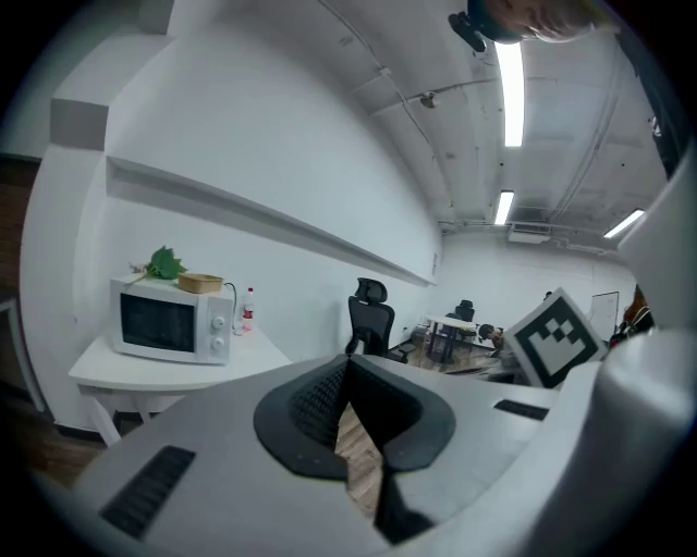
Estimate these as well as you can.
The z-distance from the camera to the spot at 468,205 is 10 ft.
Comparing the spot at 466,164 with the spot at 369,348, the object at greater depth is the spot at 466,164.
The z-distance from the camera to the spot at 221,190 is 2 ft.
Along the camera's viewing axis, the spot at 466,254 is 13 ft out.
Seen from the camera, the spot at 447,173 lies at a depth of 8 ft.
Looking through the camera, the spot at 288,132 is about 3 ft away.
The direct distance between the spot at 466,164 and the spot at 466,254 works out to 8 ft.
